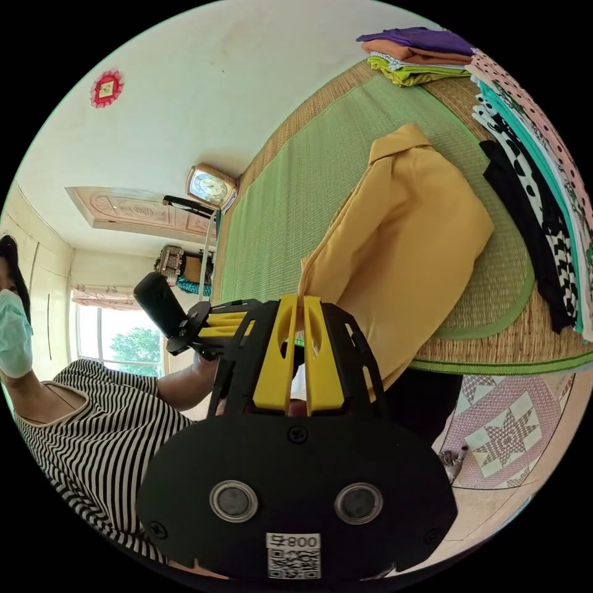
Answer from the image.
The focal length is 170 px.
camera to point 178,164 distance pls
Answer in m.

0.666 m

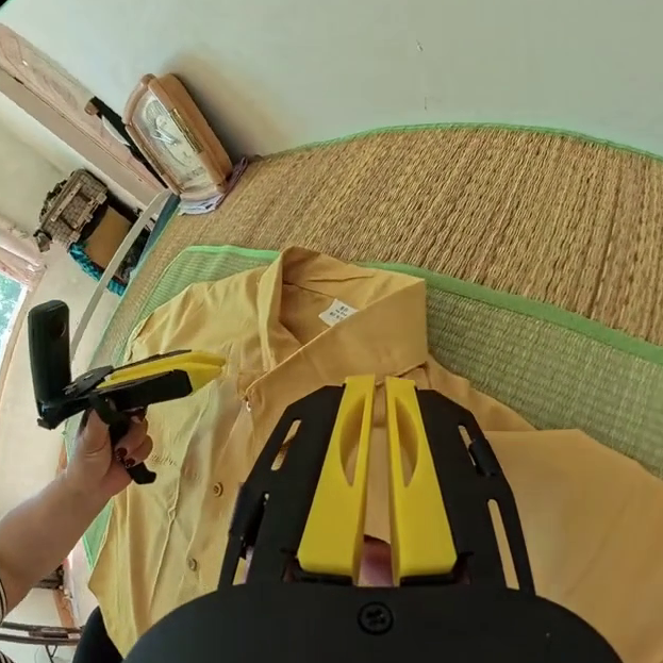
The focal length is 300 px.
camera to point 450,169 distance pls
Answer in m.

0.264 m

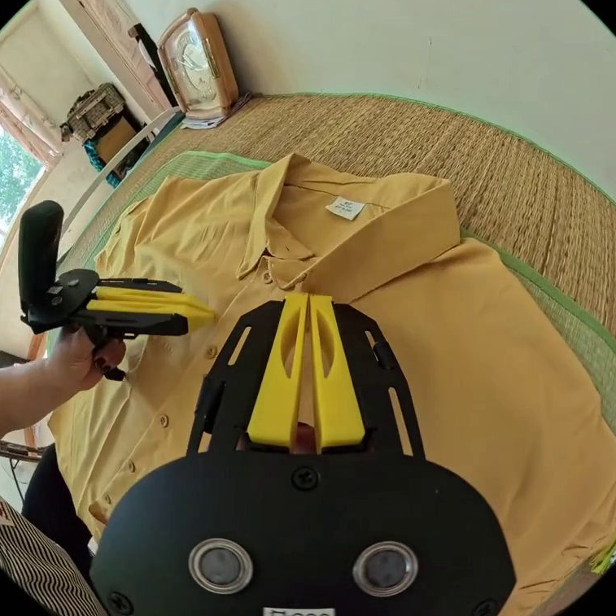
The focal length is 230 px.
camera to point 282,237 distance pls
Answer in m.

0.202 m

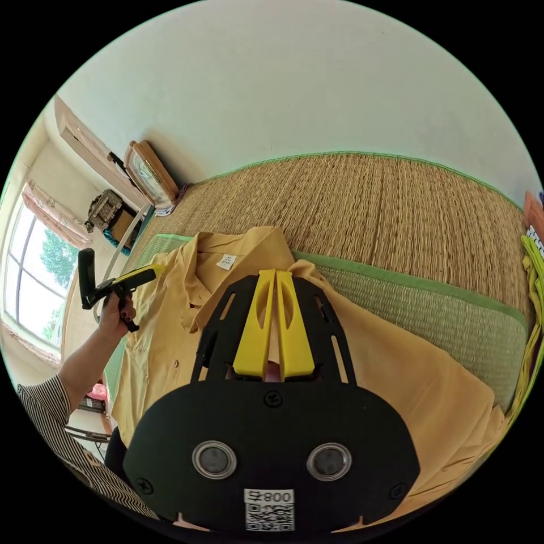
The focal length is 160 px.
camera to point 198,212 distance pls
Answer in m.

0.366 m

